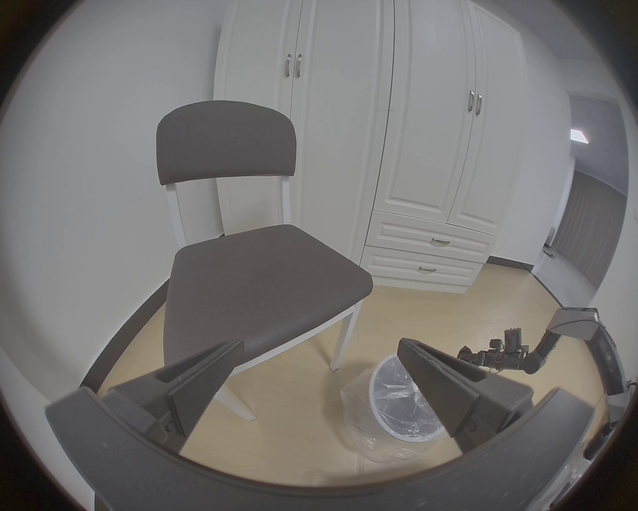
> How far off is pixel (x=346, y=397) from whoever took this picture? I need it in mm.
446
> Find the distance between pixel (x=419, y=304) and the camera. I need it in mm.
877
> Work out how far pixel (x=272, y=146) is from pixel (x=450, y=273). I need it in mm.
1108
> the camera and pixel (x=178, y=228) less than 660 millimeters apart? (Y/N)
Y
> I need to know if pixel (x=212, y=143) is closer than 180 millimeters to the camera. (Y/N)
N
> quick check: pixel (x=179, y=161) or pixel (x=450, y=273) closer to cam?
pixel (x=179, y=161)
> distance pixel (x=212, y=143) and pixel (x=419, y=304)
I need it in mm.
1139
